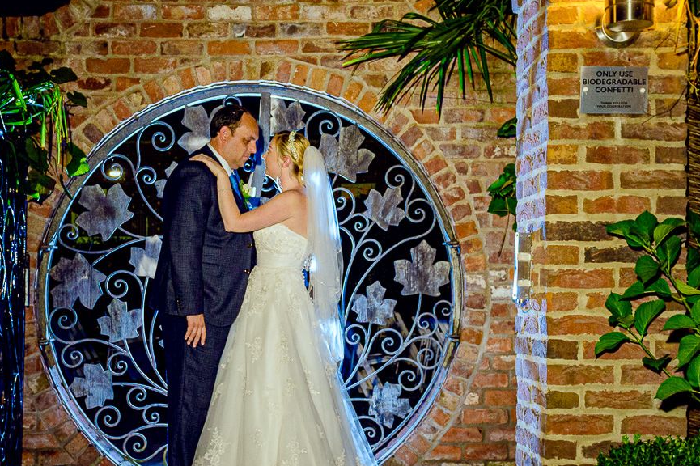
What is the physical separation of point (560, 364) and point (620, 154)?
2.83 ft

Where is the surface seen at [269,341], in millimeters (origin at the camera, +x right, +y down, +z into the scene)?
(-435, 566, 4939)

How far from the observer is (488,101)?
625cm

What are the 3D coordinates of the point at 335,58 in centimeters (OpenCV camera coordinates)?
(-10, -117, 612)

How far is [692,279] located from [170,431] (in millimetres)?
2870

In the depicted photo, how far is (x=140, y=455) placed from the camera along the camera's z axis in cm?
611

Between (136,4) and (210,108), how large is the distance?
84 centimetres

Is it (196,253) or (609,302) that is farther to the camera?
(196,253)

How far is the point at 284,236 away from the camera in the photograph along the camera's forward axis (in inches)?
203

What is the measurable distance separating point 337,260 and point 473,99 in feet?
5.57

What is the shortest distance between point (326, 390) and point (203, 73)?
229cm

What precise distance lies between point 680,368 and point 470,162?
282 centimetres

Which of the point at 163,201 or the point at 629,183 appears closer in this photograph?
the point at 629,183

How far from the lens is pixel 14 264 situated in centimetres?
560

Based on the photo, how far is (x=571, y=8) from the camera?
3.72 metres

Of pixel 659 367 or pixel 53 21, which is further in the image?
pixel 53 21

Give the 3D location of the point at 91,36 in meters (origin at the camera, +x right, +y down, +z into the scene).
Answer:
(-1.71, -1.31, 5.94)

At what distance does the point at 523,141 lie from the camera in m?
4.15

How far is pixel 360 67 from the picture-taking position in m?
6.14

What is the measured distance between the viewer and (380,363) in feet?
20.7

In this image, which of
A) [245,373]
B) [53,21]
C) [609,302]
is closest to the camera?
[609,302]

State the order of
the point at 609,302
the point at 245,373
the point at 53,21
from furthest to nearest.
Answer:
the point at 53,21
the point at 245,373
the point at 609,302

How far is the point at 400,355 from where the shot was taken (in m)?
6.30
